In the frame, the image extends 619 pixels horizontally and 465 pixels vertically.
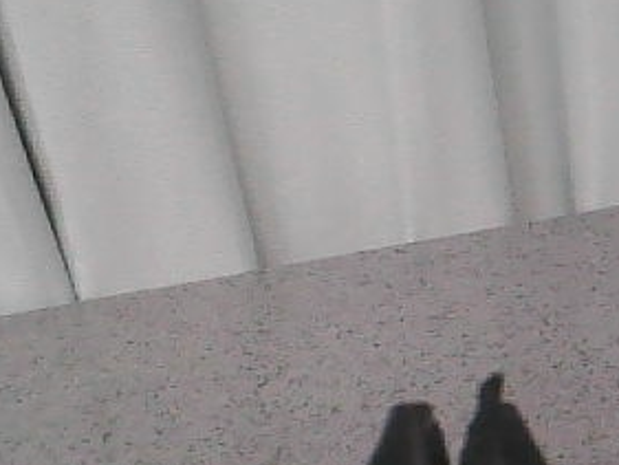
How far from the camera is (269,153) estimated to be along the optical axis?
66.3cm

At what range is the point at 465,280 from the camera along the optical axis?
61.2 centimetres

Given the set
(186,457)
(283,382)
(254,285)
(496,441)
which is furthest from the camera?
(254,285)

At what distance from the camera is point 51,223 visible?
64.8 cm

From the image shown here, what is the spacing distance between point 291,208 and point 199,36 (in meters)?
0.124

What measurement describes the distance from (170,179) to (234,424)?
0.168 m

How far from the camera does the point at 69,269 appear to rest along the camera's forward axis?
65.9 cm

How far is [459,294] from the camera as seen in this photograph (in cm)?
59.8

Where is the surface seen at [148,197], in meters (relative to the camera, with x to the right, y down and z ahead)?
(-0.091, -0.021, 0.637)

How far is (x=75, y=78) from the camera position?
600 millimetres

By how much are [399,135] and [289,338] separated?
13.6 centimetres

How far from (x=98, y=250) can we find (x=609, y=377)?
0.995 feet

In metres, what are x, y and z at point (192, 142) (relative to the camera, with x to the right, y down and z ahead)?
(-0.065, -0.051, 0.627)

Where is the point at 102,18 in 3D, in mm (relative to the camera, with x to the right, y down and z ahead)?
(-108, -113, 589)

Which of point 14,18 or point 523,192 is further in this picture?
point 523,192

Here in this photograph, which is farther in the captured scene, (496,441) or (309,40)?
(309,40)

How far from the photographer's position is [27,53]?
1.937ft

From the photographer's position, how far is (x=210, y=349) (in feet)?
1.931

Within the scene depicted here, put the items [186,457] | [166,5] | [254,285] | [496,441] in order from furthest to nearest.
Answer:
[254,285] > [166,5] > [186,457] > [496,441]

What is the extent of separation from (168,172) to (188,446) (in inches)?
6.97

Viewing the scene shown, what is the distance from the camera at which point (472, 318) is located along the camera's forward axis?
57.5 cm

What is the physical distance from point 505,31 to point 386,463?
567 mm

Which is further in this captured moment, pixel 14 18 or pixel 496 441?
pixel 14 18
